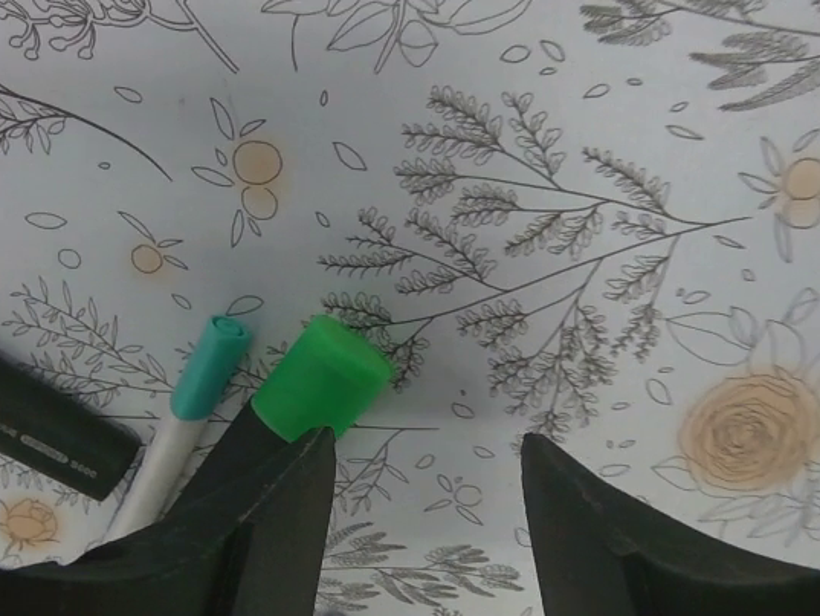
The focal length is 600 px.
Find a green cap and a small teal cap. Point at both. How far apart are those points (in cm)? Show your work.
Green cap: at (330, 375), depth ≈ 15.7 cm
Small teal cap: at (225, 340), depth ≈ 16.2 cm
Gap in the image plane ≈ 3.1 cm
Depth gap = 16.2 - 15.7 = 0.5 cm
Total distance = √(gap in the image plane² + depth gap²) = √(3.1² + 0.5²) = 3.1 cm
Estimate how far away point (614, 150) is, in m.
0.148
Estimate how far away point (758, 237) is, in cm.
15.3
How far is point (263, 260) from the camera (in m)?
0.163
